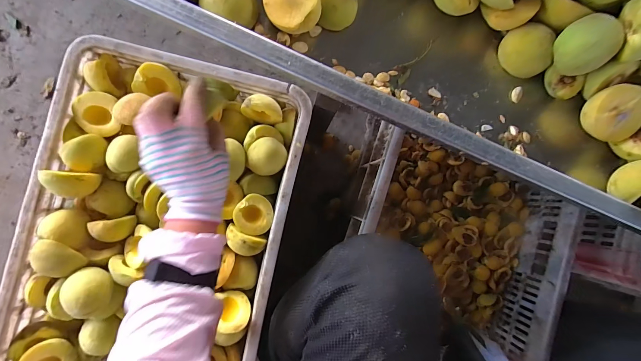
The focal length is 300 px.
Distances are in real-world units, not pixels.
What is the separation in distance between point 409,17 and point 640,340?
1.769ft

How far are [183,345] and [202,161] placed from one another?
0.588ft

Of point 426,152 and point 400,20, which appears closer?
point 400,20

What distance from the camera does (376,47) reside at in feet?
1.356

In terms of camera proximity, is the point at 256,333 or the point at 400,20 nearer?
the point at 400,20

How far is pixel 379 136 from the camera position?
589 millimetres

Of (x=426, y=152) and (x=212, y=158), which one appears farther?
(x=426, y=152)

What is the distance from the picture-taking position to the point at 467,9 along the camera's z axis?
1.119 ft

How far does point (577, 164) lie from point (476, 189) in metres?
0.212

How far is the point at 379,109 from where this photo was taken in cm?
29.3

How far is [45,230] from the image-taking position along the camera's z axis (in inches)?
16.19

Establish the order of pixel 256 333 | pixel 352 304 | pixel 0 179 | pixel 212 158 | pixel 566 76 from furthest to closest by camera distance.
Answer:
pixel 0 179
pixel 256 333
pixel 566 76
pixel 212 158
pixel 352 304

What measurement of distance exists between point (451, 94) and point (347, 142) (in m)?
0.405

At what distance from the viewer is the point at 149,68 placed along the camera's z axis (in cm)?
43.8

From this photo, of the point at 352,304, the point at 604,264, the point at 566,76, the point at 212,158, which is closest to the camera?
the point at 352,304

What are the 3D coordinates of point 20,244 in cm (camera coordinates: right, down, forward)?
(-41.4, 8.9, 41.0)

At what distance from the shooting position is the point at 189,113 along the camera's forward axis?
0.307 meters

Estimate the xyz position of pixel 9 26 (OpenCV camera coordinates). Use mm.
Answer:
(-698, -345, 666)

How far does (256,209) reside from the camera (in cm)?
45.0

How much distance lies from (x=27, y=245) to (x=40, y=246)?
37 mm

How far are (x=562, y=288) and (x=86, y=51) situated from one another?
843 millimetres

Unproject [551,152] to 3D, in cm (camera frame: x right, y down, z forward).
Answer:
(31.8, -3.9, 41.3)

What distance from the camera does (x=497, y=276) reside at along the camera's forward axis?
22.60 inches
